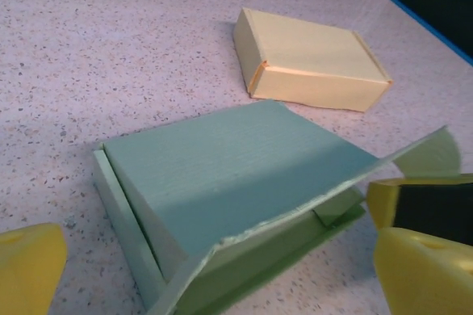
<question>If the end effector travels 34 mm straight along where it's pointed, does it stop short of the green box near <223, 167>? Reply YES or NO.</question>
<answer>YES.</answer>
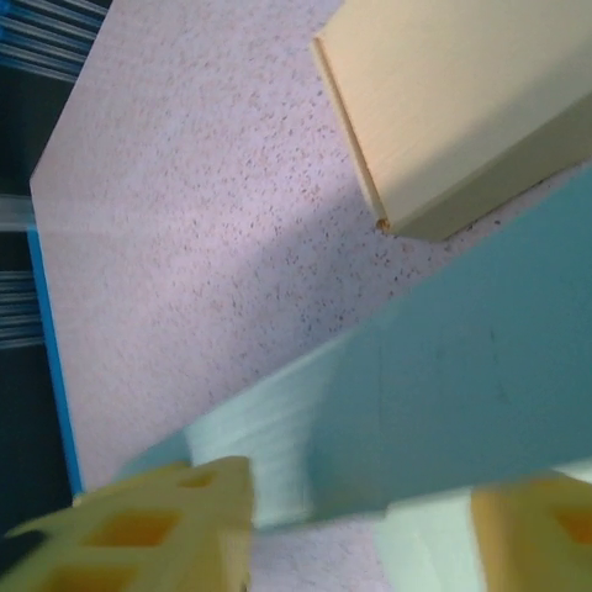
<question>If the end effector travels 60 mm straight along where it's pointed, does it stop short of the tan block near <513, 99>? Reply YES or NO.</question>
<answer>YES.</answer>
